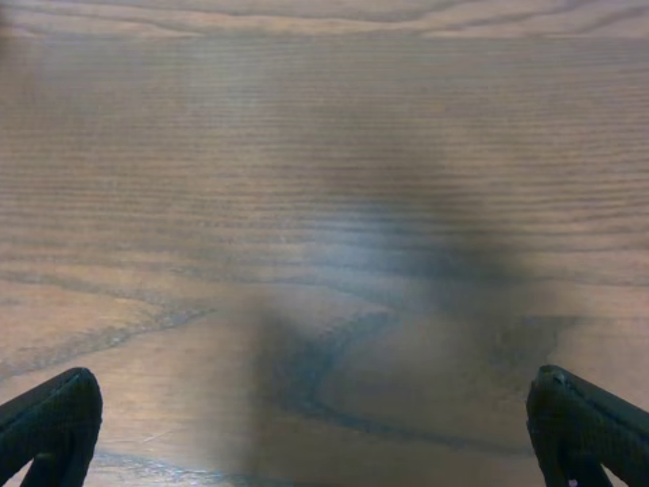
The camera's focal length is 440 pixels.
1. In this picture, how far from the camera is the spot at (118, 188)?
22.0 cm
2. Which is the closer of the two, the spot at (569, 130) or the spot at (288, 329)?
the spot at (288, 329)
3. What's the camera depth reading for the spot at (23, 234)?
20.7 cm
4. Give me the range from the camera to the spot at (392, 236).
21.0 cm
